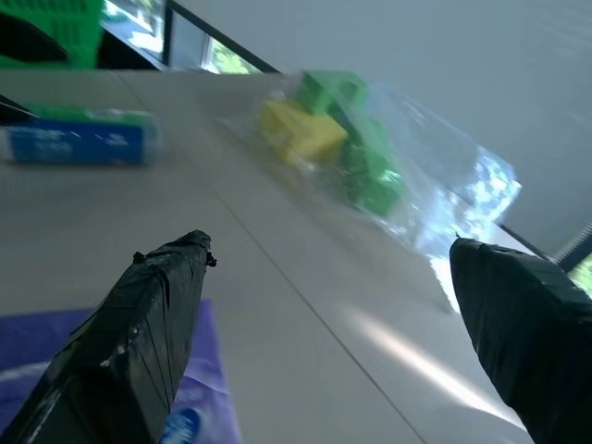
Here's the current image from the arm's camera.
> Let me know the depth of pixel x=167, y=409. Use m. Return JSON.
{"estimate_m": 0.073}
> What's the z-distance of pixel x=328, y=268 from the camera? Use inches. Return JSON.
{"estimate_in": 15.6}
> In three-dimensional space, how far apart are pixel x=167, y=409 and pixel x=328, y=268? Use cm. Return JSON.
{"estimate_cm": 32.9}
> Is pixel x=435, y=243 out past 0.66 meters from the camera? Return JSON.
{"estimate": false}
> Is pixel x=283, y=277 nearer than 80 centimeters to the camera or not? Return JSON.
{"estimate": true}
